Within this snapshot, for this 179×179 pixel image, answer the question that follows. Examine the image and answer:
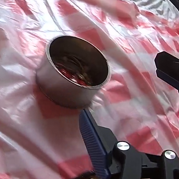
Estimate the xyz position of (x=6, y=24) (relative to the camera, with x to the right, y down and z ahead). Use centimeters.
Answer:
(-13.2, -10.7, 24.3)

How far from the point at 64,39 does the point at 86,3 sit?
0.249 meters

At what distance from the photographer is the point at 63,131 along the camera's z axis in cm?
21.0

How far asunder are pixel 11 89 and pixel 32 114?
42 mm

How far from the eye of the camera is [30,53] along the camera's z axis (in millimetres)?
251

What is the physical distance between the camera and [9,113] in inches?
7.25

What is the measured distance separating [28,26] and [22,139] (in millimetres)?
208

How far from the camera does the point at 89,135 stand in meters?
0.108

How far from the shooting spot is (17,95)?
0.200 metres

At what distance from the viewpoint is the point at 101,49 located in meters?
0.340

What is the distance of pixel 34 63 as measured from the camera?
0.245m

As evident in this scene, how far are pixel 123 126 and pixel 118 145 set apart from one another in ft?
0.593

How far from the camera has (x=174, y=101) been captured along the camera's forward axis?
39.0cm

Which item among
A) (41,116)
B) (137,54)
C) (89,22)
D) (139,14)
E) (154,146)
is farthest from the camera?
(139,14)

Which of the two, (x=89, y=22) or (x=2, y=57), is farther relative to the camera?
(x=89, y=22)

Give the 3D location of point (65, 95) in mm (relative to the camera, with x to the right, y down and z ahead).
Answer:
(-30, 8, 218)

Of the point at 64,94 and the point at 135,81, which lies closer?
the point at 64,94
